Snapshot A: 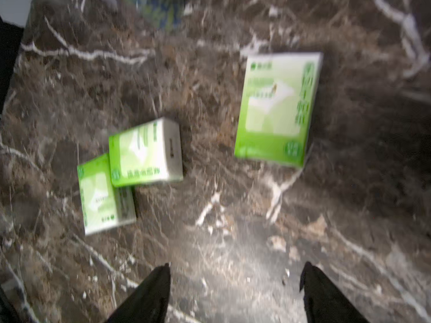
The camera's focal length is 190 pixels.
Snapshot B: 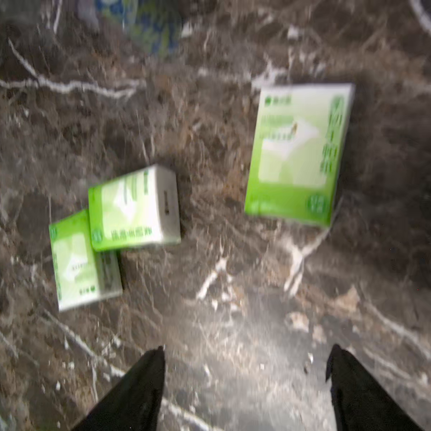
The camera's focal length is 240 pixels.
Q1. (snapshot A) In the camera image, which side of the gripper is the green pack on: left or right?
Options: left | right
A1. right

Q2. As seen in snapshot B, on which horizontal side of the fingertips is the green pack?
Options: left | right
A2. right

